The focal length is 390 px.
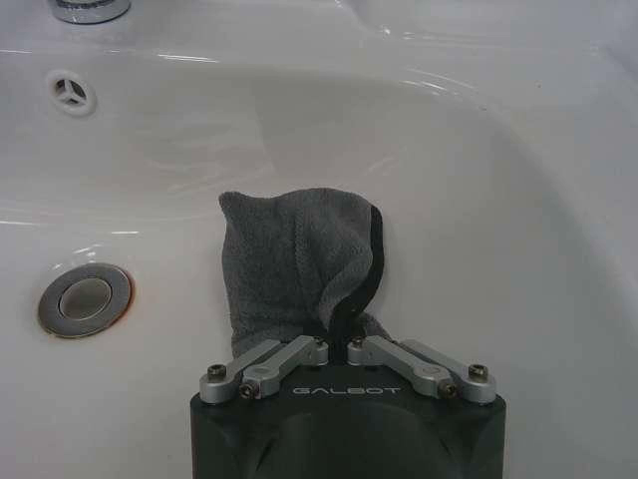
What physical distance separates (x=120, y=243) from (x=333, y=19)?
0.230m

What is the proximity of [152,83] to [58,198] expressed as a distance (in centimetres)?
13.8

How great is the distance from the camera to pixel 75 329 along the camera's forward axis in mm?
275

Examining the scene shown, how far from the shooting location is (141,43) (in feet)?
0.759

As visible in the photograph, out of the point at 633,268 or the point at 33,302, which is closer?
the point at 633,268

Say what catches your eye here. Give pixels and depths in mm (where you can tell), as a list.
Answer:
- towel [300,263]
- drain [85,300]: 288 mm

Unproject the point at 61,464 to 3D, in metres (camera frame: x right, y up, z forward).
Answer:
(-0.147, -0.130, 0.226)

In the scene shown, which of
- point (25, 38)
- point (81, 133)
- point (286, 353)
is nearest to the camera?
point (286, 353)

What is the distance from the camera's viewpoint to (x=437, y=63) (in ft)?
0.773

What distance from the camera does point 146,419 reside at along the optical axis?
0.244 meters

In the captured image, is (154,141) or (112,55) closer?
(112,55)

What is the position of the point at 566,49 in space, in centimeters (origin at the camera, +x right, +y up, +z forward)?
(16.9, 12.8, 25.5)

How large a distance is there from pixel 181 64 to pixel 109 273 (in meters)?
0.167

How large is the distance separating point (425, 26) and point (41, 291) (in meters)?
0.333

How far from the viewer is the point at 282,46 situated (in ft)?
0.784

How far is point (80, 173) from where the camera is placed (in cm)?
29.7

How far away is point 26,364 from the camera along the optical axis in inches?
10.25

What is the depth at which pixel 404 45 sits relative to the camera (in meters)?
0.244
